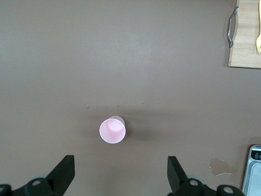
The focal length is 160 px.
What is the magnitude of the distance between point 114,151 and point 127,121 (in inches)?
4.73

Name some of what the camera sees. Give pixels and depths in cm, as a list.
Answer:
- pink cup (112, 130): 54.1 cm

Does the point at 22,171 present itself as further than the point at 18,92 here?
Yes

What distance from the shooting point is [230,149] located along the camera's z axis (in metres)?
0.547

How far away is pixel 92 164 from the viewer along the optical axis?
57.0cm

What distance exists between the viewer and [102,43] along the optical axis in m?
0.506

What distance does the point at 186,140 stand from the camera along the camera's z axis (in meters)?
0.547

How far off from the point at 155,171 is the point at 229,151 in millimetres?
267

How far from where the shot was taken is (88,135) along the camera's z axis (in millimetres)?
555

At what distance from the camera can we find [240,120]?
1.741ft

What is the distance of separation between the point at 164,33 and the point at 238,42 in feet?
0.770

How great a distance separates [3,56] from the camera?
0.521 meters

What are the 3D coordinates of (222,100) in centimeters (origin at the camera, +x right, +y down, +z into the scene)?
(30.3, 0.3, 52.3)

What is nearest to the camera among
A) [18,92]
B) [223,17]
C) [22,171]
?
[223,17]

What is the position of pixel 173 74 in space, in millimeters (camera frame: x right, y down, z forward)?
(137, -84, 514)

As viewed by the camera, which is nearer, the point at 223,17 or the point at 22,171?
the point at 223,17

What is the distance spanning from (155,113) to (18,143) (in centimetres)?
50.2

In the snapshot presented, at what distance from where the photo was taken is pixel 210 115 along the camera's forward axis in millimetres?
532
